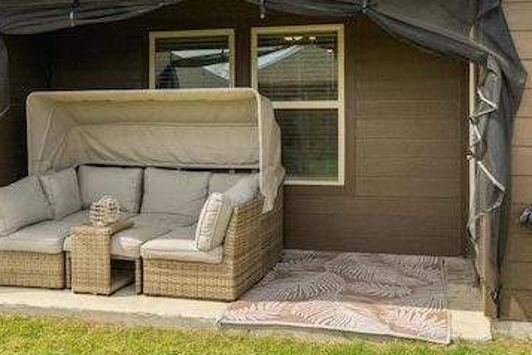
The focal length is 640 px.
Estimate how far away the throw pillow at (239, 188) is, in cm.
462.9
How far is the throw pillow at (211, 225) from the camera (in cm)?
414.5
